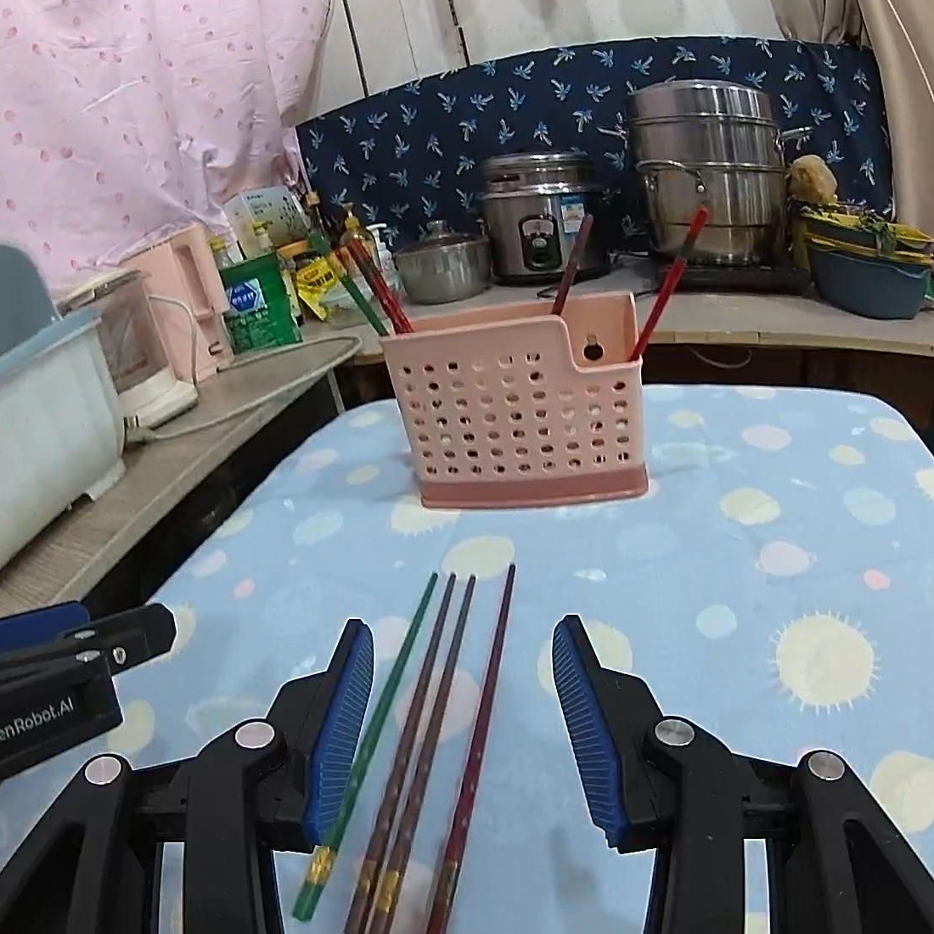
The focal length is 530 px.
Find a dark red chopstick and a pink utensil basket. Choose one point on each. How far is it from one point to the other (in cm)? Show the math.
Dark red chopstick: at (367, 268), depth ≈ 38.5 cm
Pink utensil basket: at (523, 402), depth ≈ 36.3 cm
Difference across the image ≈ 16.6 cm
Depth difference = 38.5 - 36.3 = 2.2 cm
Distance = sqrt(difference across the image^2 + depth difference^2) = sqrt(16.6^2 + 2.2^2) = 16.7 cm
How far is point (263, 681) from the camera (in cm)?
30.6
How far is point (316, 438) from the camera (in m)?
0.61
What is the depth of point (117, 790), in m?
0.06
